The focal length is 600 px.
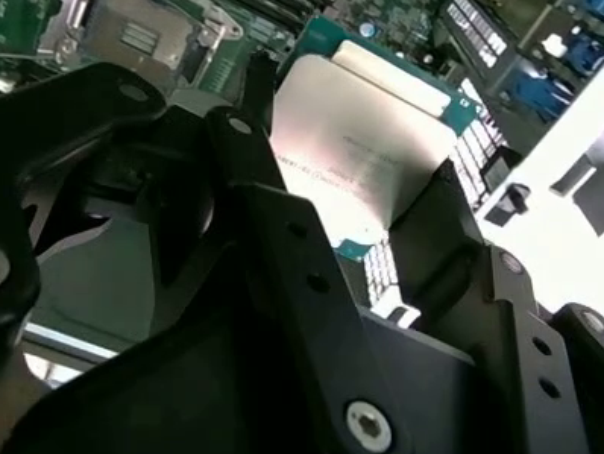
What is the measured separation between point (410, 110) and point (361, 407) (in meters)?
0.091

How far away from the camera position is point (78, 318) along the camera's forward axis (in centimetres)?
27.9

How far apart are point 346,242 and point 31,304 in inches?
3.77

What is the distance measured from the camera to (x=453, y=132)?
0.483 ft

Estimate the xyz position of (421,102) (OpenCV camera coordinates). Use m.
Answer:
(0.029, -0.031, 0.146)

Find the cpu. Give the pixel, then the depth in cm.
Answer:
(366, 131), 14.3 cm

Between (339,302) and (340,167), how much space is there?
0.068 metres

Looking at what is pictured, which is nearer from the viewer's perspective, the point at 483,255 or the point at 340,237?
the point at 483,255

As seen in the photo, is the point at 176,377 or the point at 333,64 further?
the point at 333,64

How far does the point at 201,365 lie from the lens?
0.239ft

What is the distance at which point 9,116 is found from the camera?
8.7 cm

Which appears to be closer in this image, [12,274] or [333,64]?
[12,274]

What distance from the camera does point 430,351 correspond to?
0.308 feet

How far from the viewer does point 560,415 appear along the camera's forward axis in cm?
8.5

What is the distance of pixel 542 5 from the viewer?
23.1cm

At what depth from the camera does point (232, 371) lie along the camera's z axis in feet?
0.244

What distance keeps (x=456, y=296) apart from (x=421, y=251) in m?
0.018

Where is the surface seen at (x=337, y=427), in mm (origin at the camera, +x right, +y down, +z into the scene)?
(4, 21, 64)
